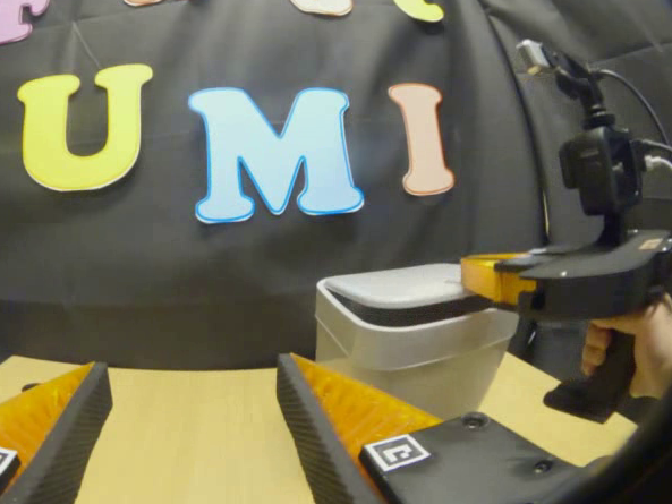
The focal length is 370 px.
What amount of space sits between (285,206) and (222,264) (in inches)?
8.86

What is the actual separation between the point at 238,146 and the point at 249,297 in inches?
16.89

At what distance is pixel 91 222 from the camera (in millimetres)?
729

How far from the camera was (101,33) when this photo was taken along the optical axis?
0.67 meters

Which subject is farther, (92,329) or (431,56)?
(431,56)

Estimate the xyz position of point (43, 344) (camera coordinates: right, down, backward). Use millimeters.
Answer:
(-747, 328, -718)

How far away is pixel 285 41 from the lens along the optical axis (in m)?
0.85

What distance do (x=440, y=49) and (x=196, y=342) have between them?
1.29 m

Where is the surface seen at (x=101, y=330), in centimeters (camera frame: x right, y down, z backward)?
(-57.6, 25.2, -77.0)

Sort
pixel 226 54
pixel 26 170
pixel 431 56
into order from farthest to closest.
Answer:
pixel 431 56
pixel 226 54
pixel 26 170

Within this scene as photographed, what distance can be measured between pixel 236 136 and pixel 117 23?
0.53m

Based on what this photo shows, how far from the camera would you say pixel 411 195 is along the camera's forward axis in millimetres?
1038

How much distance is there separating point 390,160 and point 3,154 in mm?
1080

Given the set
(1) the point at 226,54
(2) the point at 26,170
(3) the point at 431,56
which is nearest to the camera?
(2) the point at 26,170

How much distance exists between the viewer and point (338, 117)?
92.0cm

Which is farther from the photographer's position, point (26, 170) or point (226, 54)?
point (226, 54)

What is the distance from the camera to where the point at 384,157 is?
3.244 ft

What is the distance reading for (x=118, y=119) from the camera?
0.72 metres

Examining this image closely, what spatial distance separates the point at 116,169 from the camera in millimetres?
738

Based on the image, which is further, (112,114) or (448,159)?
(448,159)

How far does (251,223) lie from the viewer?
868 mm

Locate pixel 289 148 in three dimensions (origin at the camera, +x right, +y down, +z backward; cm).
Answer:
(-10.8, -29.3, -87.9)

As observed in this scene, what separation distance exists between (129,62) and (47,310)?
0.81 m
